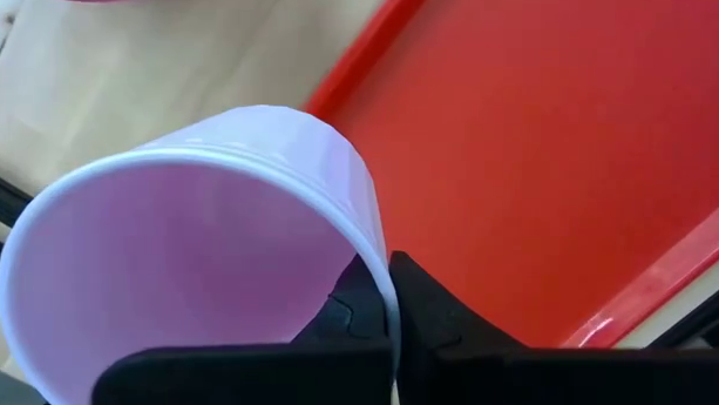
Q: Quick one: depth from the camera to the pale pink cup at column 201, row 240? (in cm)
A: 15.0 centimeters
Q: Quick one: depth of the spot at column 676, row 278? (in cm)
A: 35.3 centimeters
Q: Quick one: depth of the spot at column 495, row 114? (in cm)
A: 30.6 centimeters
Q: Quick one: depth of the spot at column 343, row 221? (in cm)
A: 7.8 centimeters
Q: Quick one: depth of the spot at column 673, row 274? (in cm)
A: 35.3 centimeters
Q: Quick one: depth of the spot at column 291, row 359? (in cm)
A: 3.6 centimeters
